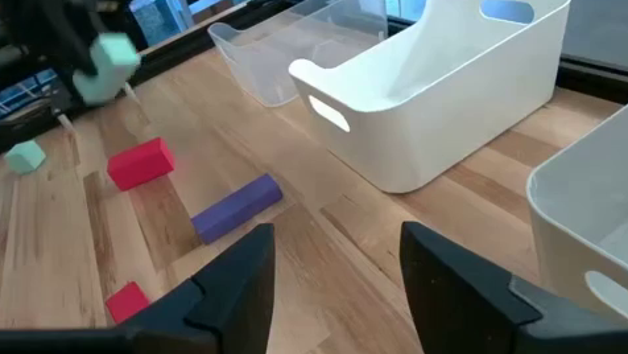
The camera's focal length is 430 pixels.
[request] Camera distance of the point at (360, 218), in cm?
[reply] 31.9cm or so.
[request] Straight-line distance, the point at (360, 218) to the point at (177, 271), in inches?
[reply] 5.8in or so.
